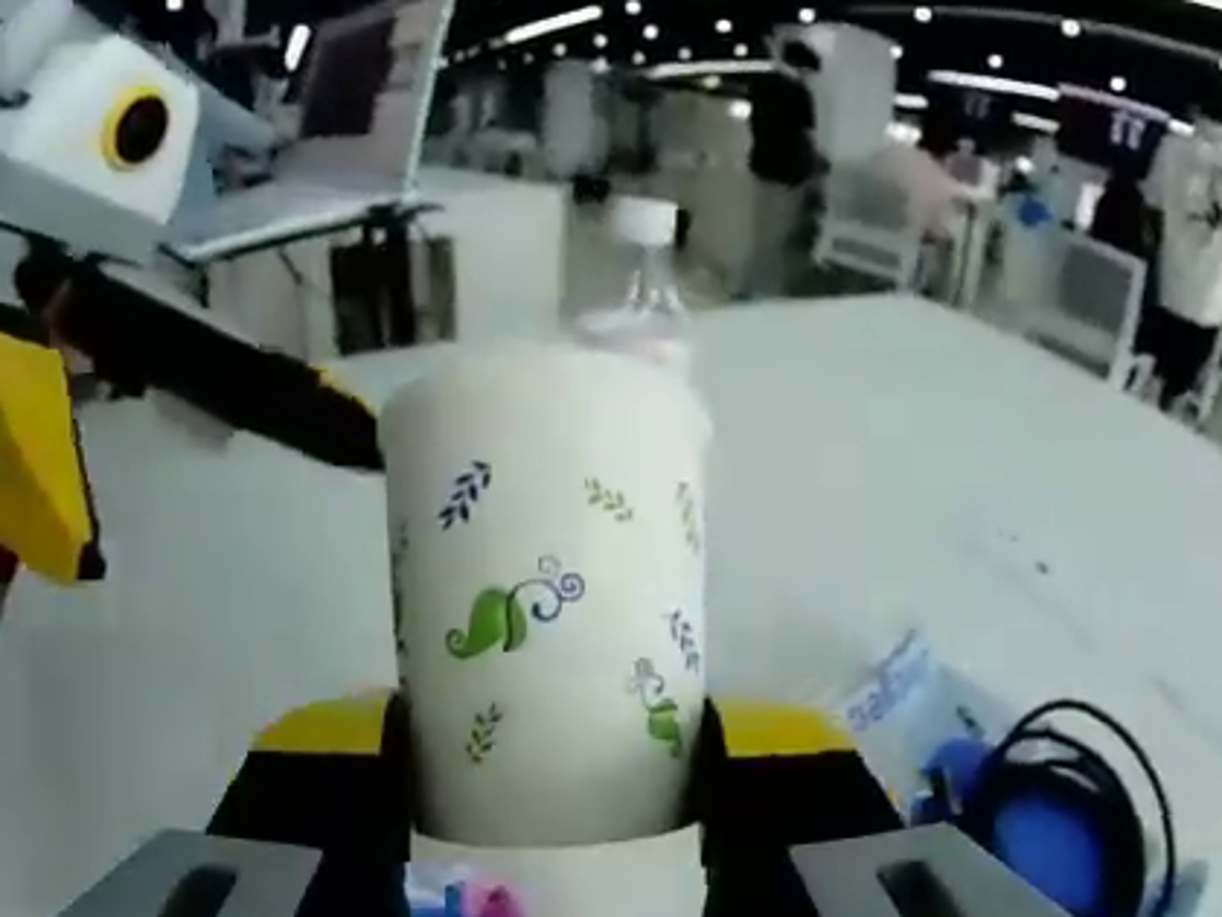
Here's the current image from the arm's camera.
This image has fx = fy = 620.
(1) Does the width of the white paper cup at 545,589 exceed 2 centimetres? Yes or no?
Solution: yes
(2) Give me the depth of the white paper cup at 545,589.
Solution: approx. 8.9 centimetres
